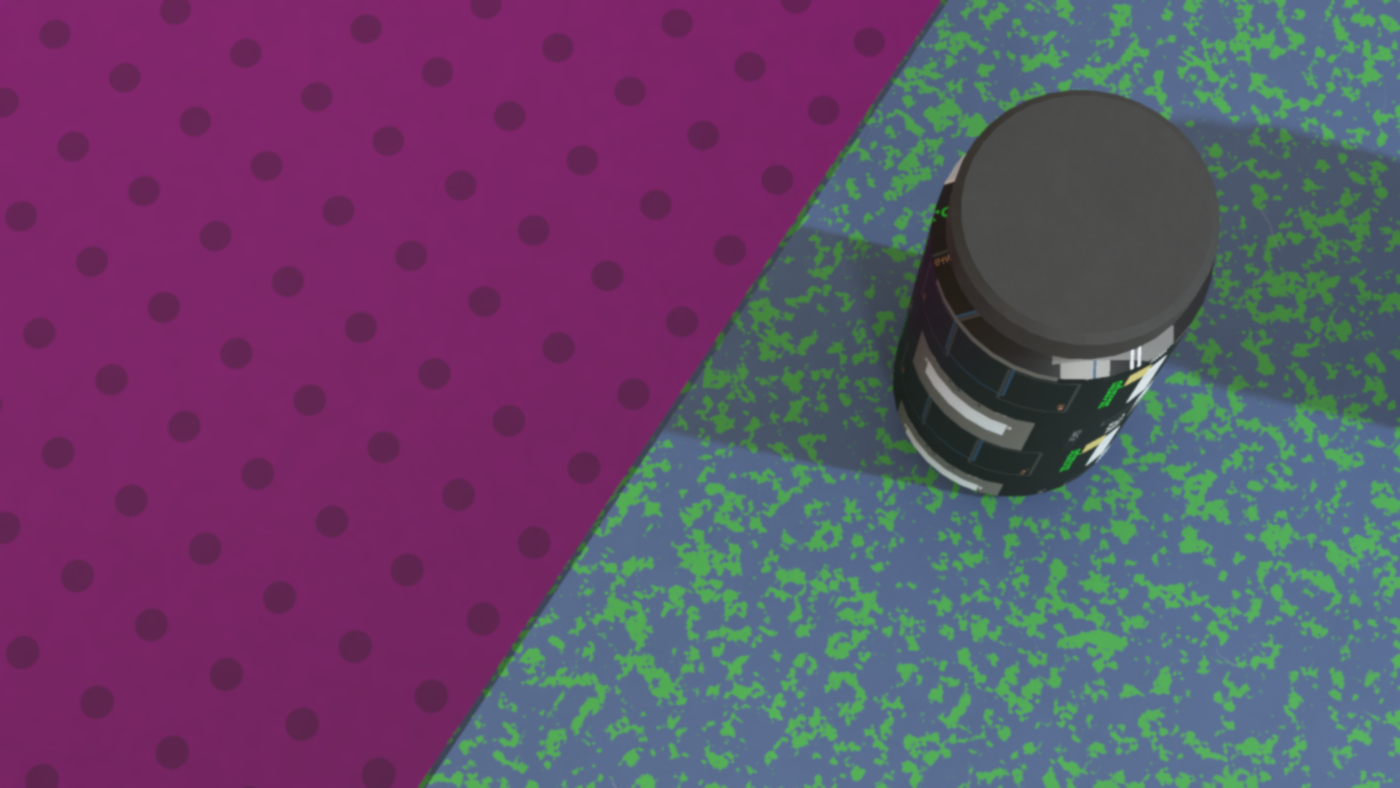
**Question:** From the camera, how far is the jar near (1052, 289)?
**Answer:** Approximately 20.2 inches.

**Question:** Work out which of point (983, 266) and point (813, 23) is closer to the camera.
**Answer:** That would be point (983, 266).

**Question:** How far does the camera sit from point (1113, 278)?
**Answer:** I'd say 20.3 inches.

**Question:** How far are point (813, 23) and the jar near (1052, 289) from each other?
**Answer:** The distance is about 32.9 inches.

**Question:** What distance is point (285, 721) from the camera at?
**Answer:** About 48.7 inches.

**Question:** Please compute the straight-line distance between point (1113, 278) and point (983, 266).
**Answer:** It's about 1.1 inches.

